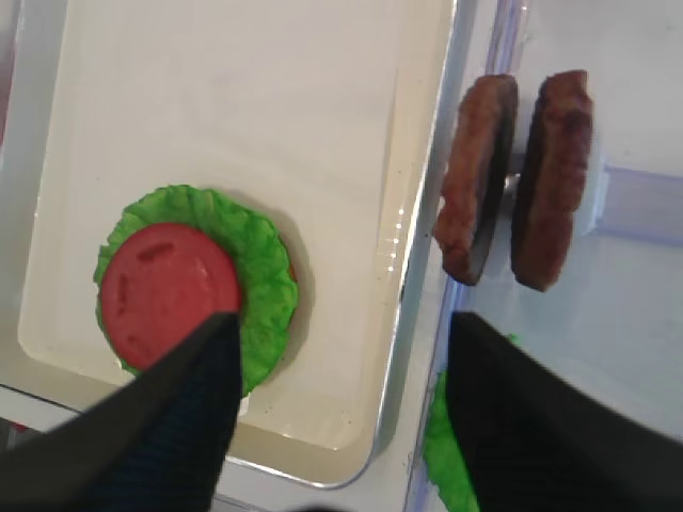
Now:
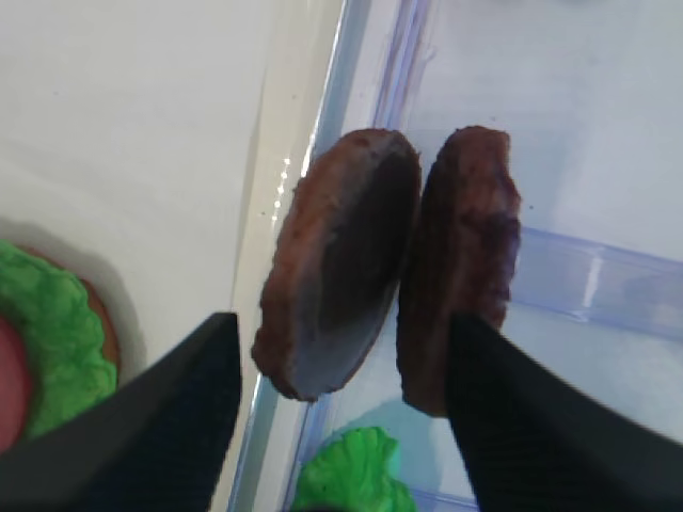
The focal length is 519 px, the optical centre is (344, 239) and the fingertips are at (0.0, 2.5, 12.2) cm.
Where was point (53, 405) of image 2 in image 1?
[254, 314]
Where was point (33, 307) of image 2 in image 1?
[241, 242]
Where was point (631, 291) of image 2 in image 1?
out of view
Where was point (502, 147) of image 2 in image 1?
[579, 77]
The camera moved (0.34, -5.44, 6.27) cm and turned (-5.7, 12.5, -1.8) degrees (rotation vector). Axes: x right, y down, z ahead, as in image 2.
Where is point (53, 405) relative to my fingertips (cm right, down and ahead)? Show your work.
In image 1: (254, 314)
Lens distortion: small
Without the rotation = (254, 314) rotated by (5.7, -12.5, 1.8) degrees = (130, 260)
Parallax in y = 260 − 405 = -145 px
Pixels from centre = 260 − 239 = 21 px
Depth = (focal length × move down − pixels from centre × move ahead) / parallax = (519 × (-5.44) − 21 × 6.27) / (-145) = (-2823.36 − 131.67) / (-145) = -2955.03 / (-145) = 20.4 cm
Right of the camera ≈ -11.3 cm
Down from the camera ≈ 6.4 cm
From the fingertips = (right, down, depth) − fingertips = (-11.3, 6.4, 20.4) − (0.0, 2.5, 12.2) = (-11.3, 3.9, 8.2) cm
If I closed now, would that point be between the fingertips? no
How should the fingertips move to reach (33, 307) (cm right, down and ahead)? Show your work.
In image 1: (241, 242)
Lens distortion: small
Without the rotation = (241, 242) rotated by (5.7, -12.5, 1.8) degrees = (116, 183)
Parallax in y = 183 − 307 = -124 px
Pixels from centre = 183 − 239 = -56 px
Depth = (focal length × move down − pixels from centre × move ahead) / parallax = (519 × (-5.44) − (-56) × 6.27) / (-124) = (-2823.36 − (-351.12)) / (-124) = -2472.24 / (-124) = 19.9 cm
Right of the camera = (x − centre x) × depth / focal length = (33 − 344) × 19.9 / 519 = -11.9 cm
Down from the camera = (y − centre y) × depth / focal length = (307 − 239) × 19.9 / 519 = 2.6 cm
From the fingertips = (right, down, depth) − fingertips = (-11.9, 2.6, 19.9) − (0.0, 2.5, 12.2) = (-11.9, 0.1, 7.7) cm
If I closed now, would that point be between the fingertips? no
